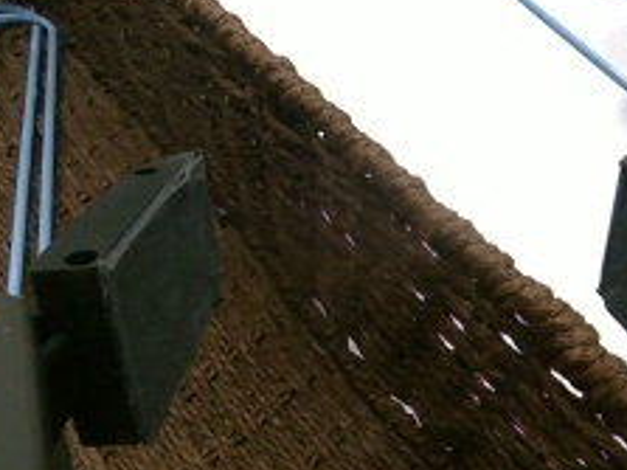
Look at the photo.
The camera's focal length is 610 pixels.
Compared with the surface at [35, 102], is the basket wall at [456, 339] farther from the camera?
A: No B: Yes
A

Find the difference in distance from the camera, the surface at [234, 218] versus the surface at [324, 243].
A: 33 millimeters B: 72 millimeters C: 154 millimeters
B

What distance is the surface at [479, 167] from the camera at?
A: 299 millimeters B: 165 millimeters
A

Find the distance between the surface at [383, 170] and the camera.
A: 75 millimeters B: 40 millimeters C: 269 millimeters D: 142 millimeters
D

